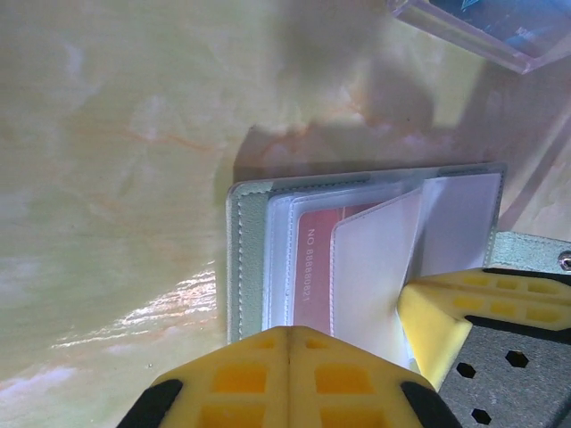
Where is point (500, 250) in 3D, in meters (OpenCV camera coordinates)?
(0.130, 0.022, 0.209)

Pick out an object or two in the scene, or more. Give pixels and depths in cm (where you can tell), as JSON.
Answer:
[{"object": "clear sleeve", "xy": [370, 268]}, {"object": "red card", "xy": [312, 262], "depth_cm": 12.6}]

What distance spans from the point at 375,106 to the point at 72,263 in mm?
112

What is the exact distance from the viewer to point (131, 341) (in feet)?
0.34

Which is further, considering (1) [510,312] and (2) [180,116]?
(1) [510,312]

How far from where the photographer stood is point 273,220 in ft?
0.38

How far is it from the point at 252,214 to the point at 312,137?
3.4cm

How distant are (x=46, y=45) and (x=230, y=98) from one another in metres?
0.04

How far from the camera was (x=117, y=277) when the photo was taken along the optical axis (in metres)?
0.10

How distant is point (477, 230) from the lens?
0.19 m

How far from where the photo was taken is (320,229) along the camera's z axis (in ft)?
0.41

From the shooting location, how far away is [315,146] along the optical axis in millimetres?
121

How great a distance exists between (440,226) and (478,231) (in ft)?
0.12

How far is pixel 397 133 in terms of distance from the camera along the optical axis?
142 millimetres

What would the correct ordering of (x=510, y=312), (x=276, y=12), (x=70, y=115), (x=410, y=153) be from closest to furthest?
(x=70, y=115), (x=276, y=12), (x=510, y=312), (x=410, y=153)

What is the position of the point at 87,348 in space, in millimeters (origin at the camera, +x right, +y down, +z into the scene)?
(-55, 38, 97)

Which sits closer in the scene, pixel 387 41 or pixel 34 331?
pixel 34 331

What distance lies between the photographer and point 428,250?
16.7 cm
